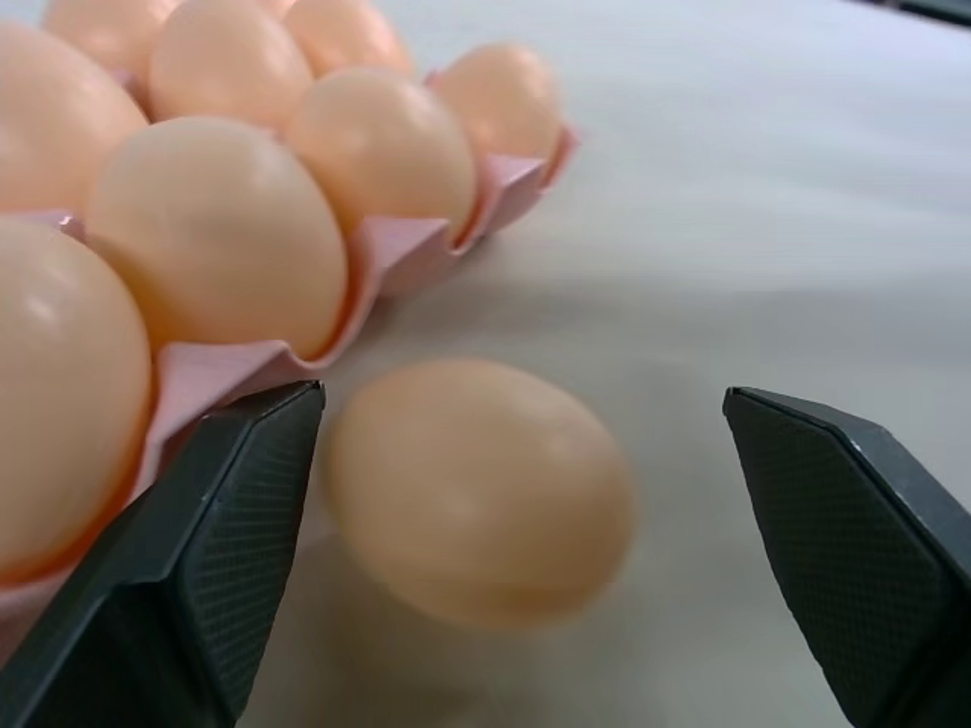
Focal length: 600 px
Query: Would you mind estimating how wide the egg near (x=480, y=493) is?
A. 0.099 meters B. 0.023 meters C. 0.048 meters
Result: C.
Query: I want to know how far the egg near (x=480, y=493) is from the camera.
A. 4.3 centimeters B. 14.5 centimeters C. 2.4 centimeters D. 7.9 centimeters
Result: D.
